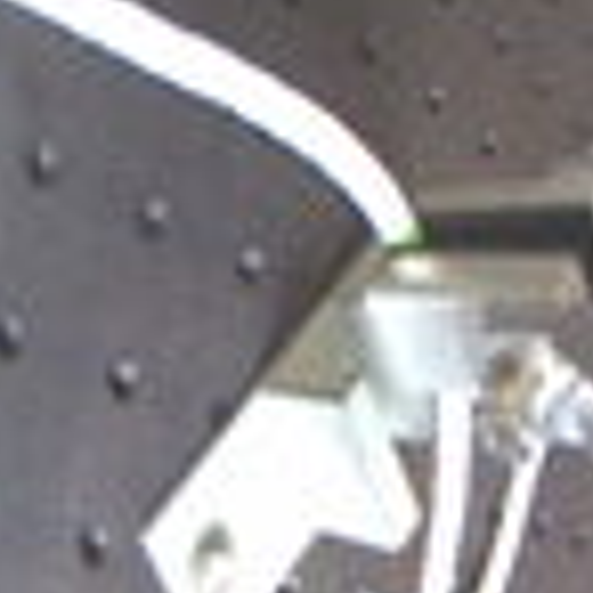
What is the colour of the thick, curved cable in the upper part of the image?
The thick, curved cable is white.
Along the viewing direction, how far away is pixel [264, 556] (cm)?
18.0
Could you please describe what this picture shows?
The picture is a blurry close-up of a dark surface dotted with small holes, with a thick white cable running from the upper left towards the centre and an assembly of pale brackets, a metallic fitting and further white cable-like strands at the lower right.
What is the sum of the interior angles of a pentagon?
540 degrees.
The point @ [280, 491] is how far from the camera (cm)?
18.3
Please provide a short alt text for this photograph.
White cables and pale brackets beside a dark perforated surface.
